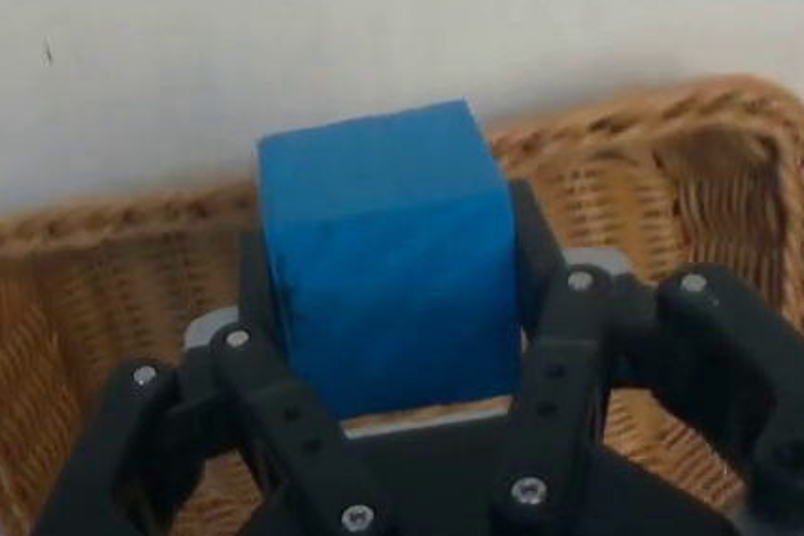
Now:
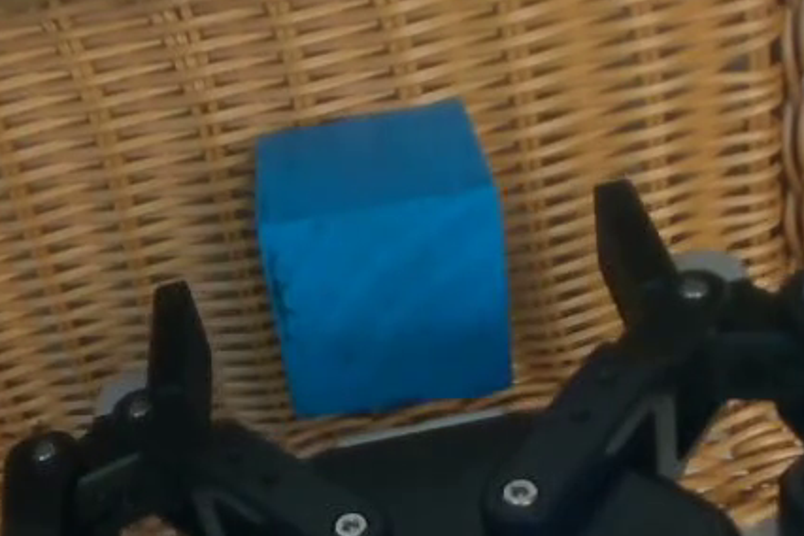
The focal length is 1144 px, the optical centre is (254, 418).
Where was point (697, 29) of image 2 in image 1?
[634, 253]
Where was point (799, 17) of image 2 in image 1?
[698, 250]
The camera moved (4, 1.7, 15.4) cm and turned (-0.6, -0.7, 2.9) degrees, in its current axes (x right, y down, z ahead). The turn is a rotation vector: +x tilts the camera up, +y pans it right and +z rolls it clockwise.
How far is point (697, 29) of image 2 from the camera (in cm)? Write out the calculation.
Same point in image 1: (634, 253)
Lens distortion: small
With the camera's turn undone = (634, 253) rotated by (0.6, 0.7, -2.9) degrees = (641, 221)
Disparity in y = 221 - 29 = 192 px
Pixels from centre = 221 - 418 = -197 px
Depth = (focal length × move down - pixels from centre × move ahead) / disparity = (1144 × 1.7 - (-197) × 15.4) / 192 = (1944.8 - (-3033.8)) / 192 = 4978.6 / 192 = 25.9 cm
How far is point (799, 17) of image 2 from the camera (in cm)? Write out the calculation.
Same point in image 1: (698, 250)
Lens distortion: small
With the camera's turn undone = (698, 250) rotated by (0.6, 0.7, -2.9) degrees = (705, 214)
Disparity in y = 214 - 17 = 197 px
Pixels from centre = 214 - 418 = -204 px
Depth = (focal length × move down - pixels from centre × move ahead) / disparity = (1144 × 1.7 - (-204) × 15.4) / 197 = (1944.8 - (-3141.6)) / 197 = 5086.4 / 197 = 25.8 cm
